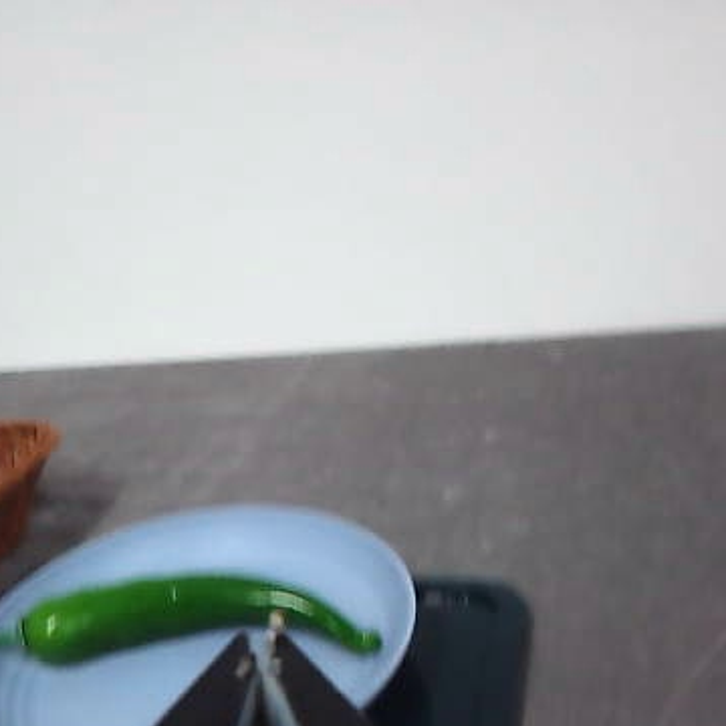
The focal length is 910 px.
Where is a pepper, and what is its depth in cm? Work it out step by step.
Pixel: (75, 626)
Edges: (20, 622), (337, 611)
Size in the image = sqrt((337 - 20)^2 + (622 - 611)^2) = 317 px
Physical size ≈ 14.3 cm
Depth = focal length * physical size / size in the image = 910 * 14.3 / 317 = 41.1 cm
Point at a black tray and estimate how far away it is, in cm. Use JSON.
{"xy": [452, 700], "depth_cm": 36.4}
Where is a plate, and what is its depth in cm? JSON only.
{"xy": [49, 724], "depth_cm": 38.5}
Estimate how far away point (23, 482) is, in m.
0.528
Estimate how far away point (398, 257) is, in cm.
72.8
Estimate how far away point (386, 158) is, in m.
0.694
